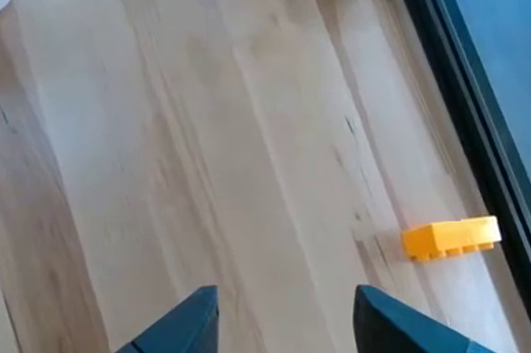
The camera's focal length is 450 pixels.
the black rail @ x=489, y=144 depth: 37 centimeters
lateral correction for the black rail @ x=489, y=144: 19 centimeters right
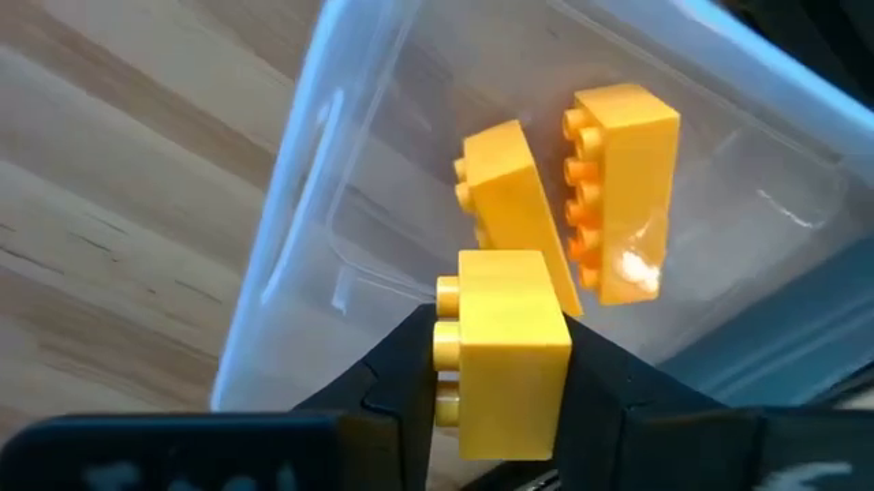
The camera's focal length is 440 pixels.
the yellow block @ x=508, y=351 depth: 8 centimeters
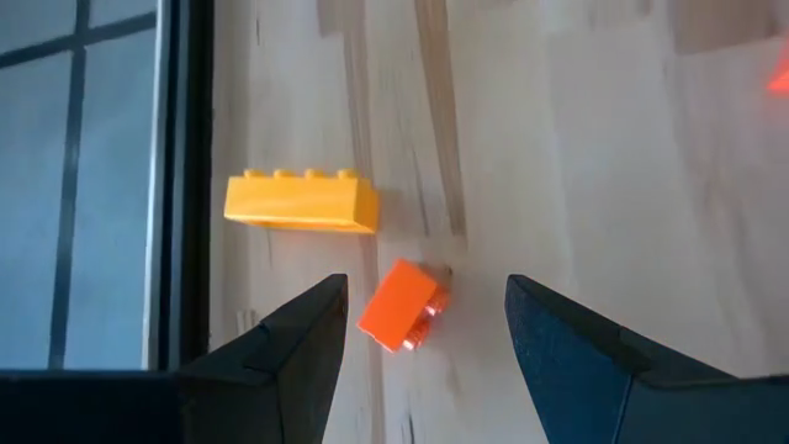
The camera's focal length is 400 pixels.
the yellow block @ x=300, y=202 depth: 17 centimeters
